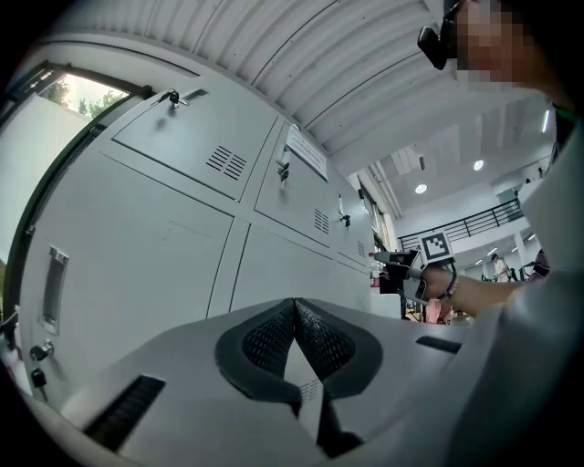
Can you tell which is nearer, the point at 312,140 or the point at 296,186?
the point at 296,186

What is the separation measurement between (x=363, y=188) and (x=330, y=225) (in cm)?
484.4

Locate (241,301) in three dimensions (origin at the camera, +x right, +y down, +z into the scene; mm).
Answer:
(-78, 108, 193)

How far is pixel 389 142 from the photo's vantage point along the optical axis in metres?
1.098

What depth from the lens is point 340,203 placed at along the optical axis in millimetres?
536

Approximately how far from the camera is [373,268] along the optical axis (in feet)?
2.162

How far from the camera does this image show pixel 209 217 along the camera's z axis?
0.636 ft

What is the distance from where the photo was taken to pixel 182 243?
0.159 meters

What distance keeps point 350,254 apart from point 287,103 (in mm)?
1571

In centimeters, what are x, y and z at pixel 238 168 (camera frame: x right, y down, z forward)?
(-10.7, -12.8, 25.3)

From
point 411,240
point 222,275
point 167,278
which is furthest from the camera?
point 411,240

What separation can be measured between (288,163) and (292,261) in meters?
0.229

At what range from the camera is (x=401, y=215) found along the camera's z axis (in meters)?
5.547

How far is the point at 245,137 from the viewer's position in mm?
286

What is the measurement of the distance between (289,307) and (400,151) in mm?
5335

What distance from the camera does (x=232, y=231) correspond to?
8.45 inches

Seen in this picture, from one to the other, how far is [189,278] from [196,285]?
1.4 cm

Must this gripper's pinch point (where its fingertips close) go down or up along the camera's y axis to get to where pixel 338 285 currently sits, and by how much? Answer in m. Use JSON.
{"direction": "down", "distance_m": 0.106}

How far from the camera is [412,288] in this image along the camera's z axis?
9.35 inches

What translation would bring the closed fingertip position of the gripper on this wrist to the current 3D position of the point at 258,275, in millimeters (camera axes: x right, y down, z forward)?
(-65, 21, 116)

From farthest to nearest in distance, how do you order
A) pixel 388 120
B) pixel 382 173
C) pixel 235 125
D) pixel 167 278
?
1. pixel 382 173
2. pixel 388 120
3. pixel 235 125
4. pixel 167 278

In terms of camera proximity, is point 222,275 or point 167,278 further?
point 222,275

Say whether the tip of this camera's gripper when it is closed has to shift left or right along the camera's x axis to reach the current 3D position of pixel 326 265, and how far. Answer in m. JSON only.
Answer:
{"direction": "right", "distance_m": 0.085}

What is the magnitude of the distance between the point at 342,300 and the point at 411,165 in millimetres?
5630

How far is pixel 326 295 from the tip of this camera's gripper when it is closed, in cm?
25.9

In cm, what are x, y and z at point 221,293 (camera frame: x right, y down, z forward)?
(-10.2, 9.0, 17.7)

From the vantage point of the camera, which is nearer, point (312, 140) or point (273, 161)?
point (273, 161)
